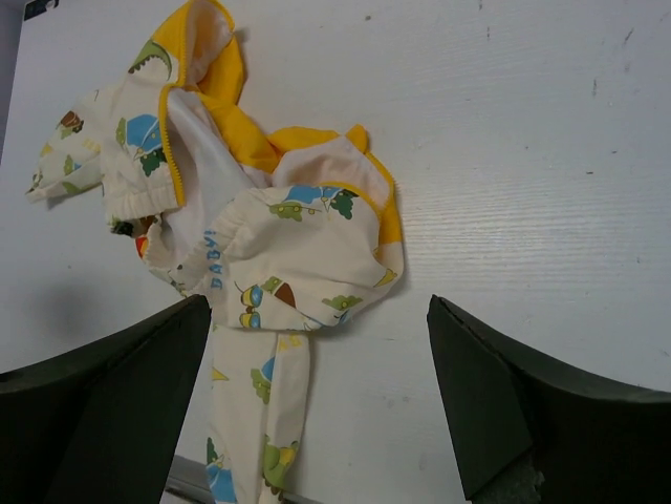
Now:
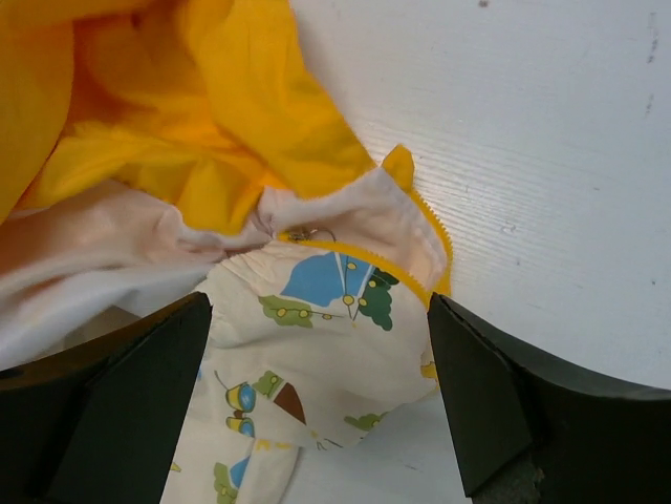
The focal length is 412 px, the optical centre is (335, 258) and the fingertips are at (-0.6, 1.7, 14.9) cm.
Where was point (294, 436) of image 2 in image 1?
[289, 321]
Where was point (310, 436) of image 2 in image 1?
[300, 319]
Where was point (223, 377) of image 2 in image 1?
[240, 284]
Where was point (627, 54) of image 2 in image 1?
[465, 9]
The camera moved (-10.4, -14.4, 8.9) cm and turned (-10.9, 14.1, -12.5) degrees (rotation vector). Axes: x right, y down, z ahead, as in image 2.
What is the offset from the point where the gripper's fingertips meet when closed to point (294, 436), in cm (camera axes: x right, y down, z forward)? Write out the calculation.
Same point in image 1: (289, 321)
Lens distortion: small
Without the rotation = (289, 321) rotated by (10.9, -14.1, 12.5) degrees = (178, 220)
Disparity in y = 220 - 436 = -216 px
Pixels from centre = 220 - 258 = -38 px
Depth = (focal length · move down - pixels from centre · move ahead) / disparity = (412 · (-14.4) - (-38) · 8.9) / (-216) = (-5932.8 - (-338.2)) / (-216) = -5594.6 / (-216) = 25.9 cm
Right of the camera = (x - centre x) · depth / focal length = (294 - 335) · 25.9 / 412 = -2.6 cm
Down from the camera = (y - centre y) · depth / focal length = (436 - 258) · 25.9 / 412 = 11.2 cm
Offset = (right, down, depth) - fingertips = (-2.6, 11.2, 25.9) - (-0.6, 1.7, 14.9) = (-2.0, 9.5, 11.0) cm
Would the fingertips close on that exact spot? no
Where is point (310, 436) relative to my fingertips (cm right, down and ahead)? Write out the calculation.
Same point in image 1: (300, 319)
Lens distortion: small
Without the rotation = (300, 319) rotated by (10.9, -14.1, 12.5) degrees = (190, 221)
Disparity in y = 221 - 436 = -215 px
Pixels from centre = 221 - 258 = -37 px
Depth = (focal length · move down - pixels from centre · move ahead) / disparity = (412 · (-14.4) - (-37) · 8.9) / (-215) = (-5932.8 - (-329.3)) / (-215) = -5603.5 / (-215) = 26.1 cm
Right of the camera = (x - centre x) · depth / focal length = (310 - 335) · 26.1 / 412 = -1.6 cm
Down from the camera = (y - centre y) · depth / focal length = (436 - 258) · 26.1 / 412 = 11.3 cm
Offset = (right, down, depth) - fingertips = (-1.6, 11.3, 26.1) - (-0.6, 1.7, 14.9) = (-1.0, 9.6, 11.2) cm
Would the fingertips close on that exact spot? no
